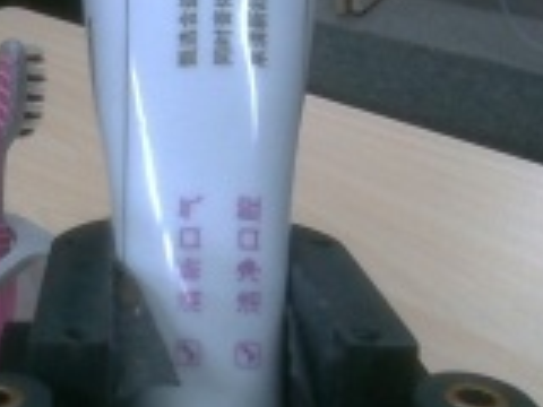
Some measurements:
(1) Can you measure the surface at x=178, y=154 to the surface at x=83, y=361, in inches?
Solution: 1.0in
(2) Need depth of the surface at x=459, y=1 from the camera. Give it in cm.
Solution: 181.7cm
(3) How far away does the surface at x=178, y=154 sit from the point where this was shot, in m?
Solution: 0.084m
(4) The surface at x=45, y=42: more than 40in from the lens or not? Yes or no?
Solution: No
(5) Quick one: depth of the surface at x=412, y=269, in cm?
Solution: 36.3cm
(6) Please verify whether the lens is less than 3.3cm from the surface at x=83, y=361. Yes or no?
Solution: No
